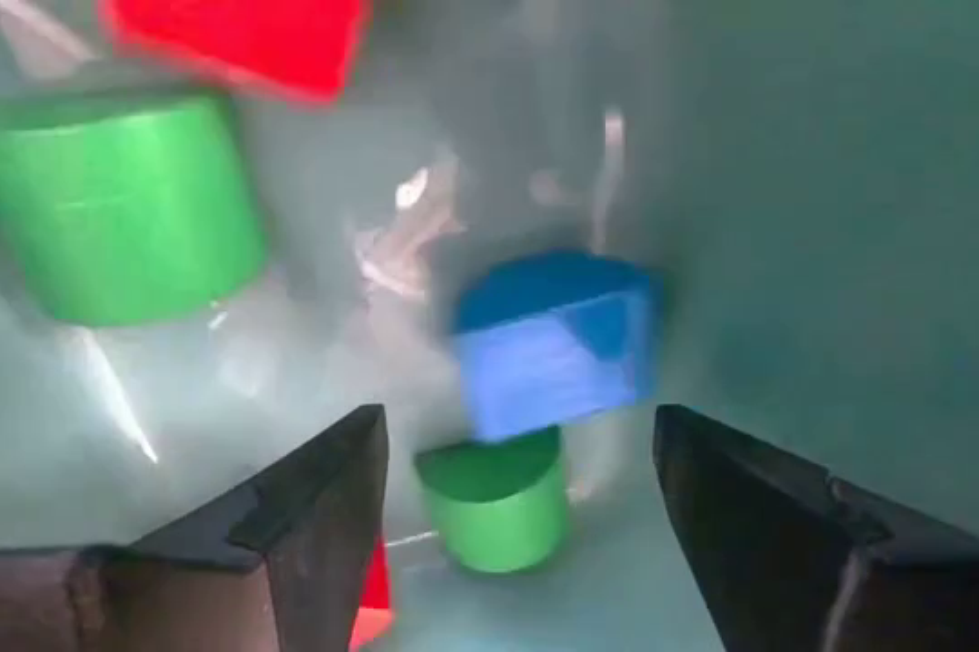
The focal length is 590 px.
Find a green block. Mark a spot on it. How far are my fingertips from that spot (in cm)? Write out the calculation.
Where the fingertips would meet: pixel (529, 427), depth ≈ 10.9 cm
Green block: pixel (107, 174), depth ≈ 8.5 cm
Ahead = object depth - fingertip depth = 8.5 - 10.9 = -2.4 cm
Right of the fingertips ≈ -6.4 cm
Down from the fingertips ≈ -4.1 cm
Total distance = √(ahead² + right² + down²) = √((-2.4)² + (-6.4)² + (-4.1)²) = 8.0 cm
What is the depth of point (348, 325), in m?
0.13
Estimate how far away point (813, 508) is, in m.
0.07
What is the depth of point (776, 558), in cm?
7.0
